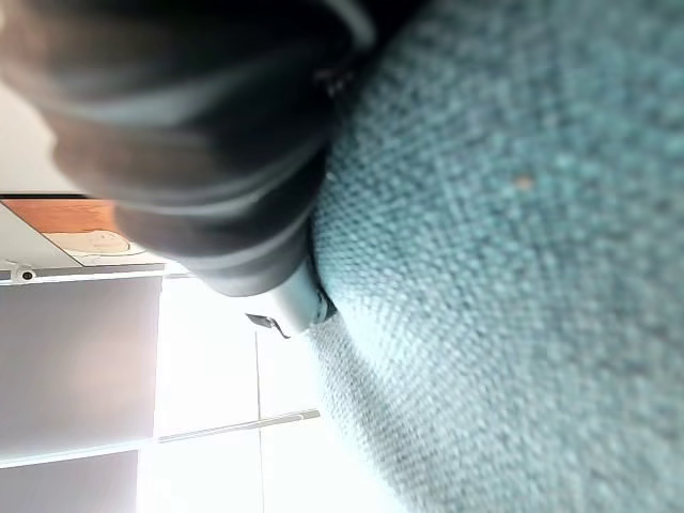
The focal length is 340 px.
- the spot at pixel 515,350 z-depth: 5.5 cm
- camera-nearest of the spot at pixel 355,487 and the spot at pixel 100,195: the spot at pixel 100,195
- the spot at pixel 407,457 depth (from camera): 8.4 cm
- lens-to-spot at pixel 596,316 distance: 4.5 cm
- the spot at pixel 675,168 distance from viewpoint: 3.6 cm
